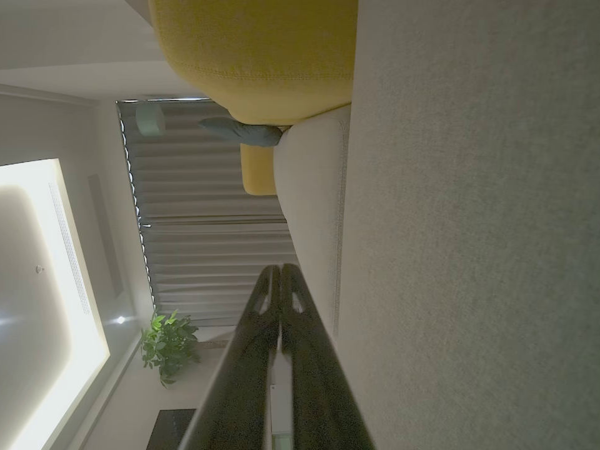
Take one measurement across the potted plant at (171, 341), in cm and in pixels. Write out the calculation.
Physical size ≈ 68.7 cm
Edge pixels: (143, 364), (191, 325)
Size in the image = √((191 - 143)² + (364 - 325)²) = 62 px
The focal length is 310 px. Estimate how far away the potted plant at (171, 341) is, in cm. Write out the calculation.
Depth = focal length × physical size / size in the image = 310 × 68.7 / 62 = 343.5 cm
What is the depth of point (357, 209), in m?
0.348
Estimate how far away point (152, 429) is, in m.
2.908
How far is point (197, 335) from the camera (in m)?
4.188
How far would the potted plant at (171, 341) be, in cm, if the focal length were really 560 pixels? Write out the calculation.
Depth = focal length × physical size / size in the image = 560 × 68.7 / 62 = 620.5 cm
